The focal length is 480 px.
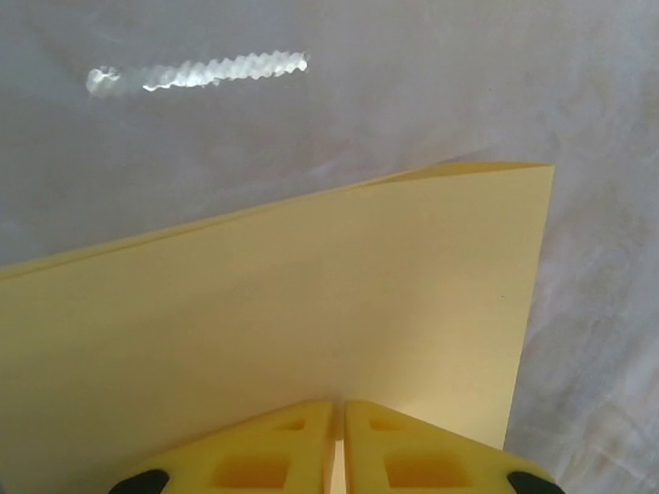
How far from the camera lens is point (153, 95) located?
0.06 m

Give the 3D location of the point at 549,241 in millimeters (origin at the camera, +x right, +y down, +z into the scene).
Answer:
(56, -1, 122)

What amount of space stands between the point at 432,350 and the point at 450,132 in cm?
4.4

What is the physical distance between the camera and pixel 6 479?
0.06 metres

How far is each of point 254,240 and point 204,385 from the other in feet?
0.08

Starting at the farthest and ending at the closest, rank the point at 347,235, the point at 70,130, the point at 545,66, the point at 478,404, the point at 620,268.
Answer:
the point at 620,268
the point at 478,404
the point at 545,66
the point at 347,235
the point at 70,130

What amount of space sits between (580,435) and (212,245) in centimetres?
18.3

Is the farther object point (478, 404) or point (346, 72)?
point (478, 404)

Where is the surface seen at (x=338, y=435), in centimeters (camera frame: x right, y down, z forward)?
(0.2, 3.6, 9.1)

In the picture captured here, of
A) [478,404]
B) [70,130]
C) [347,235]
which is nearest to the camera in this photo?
[70,130]

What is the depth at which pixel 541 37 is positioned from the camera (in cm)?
9.4

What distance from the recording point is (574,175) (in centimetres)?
11.9

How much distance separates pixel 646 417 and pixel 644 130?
0.564 ft

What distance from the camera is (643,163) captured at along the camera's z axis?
0.463ft

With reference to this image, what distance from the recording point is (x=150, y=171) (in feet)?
0.19

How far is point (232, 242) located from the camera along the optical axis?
0.217 feet

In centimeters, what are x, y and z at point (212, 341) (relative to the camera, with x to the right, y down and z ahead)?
(-1.7, 1.4, 6.9)

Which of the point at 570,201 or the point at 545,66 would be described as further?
the point at 570,201

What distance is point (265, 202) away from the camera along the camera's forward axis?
6.9 cm

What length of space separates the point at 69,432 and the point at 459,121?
0.257 ft

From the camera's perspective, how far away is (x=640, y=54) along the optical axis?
0.393ft

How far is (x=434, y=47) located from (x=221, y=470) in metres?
0.07

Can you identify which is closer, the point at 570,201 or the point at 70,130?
the point at 70,130
